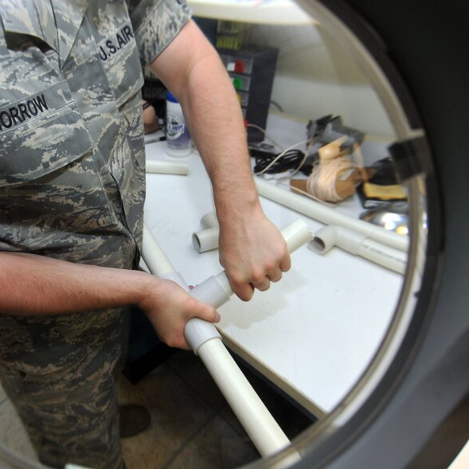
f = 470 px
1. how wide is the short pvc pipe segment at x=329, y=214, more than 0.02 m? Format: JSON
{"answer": true}
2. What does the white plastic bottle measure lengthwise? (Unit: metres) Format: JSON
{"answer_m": 0.164}
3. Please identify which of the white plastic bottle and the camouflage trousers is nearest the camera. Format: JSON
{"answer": "camouflage trousers"}
